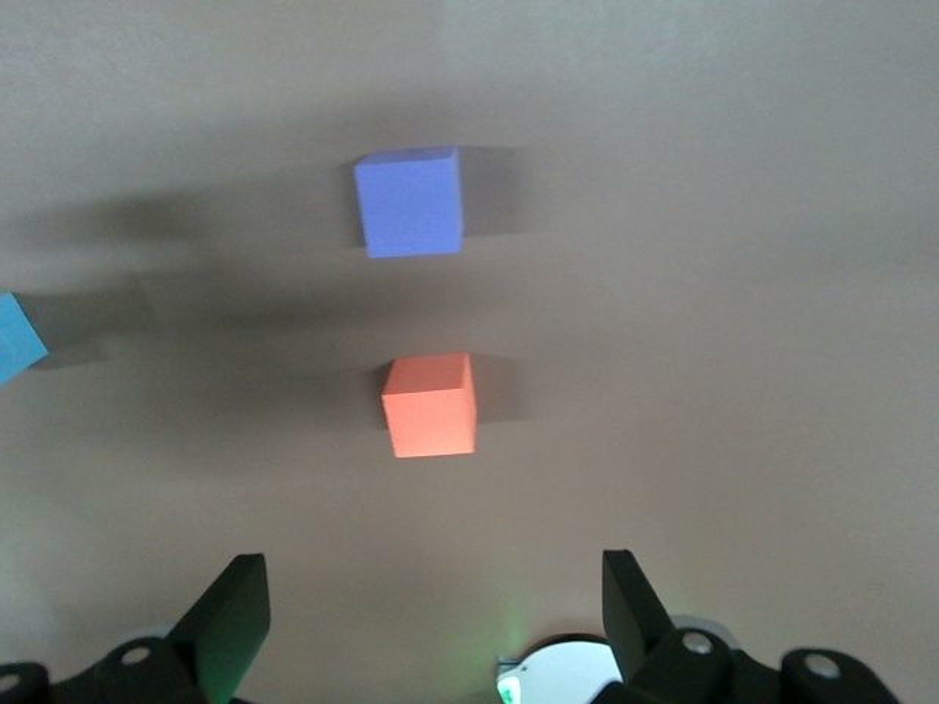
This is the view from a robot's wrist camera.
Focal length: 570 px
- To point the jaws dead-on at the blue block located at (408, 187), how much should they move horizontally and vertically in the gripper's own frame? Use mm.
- Left 27 mm and up 140 mm
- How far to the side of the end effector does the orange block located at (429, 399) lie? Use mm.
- Left 20 mm
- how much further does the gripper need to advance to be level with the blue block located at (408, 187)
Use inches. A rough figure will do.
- Approximately 8 in
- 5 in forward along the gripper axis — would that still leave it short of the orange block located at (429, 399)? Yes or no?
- Yes
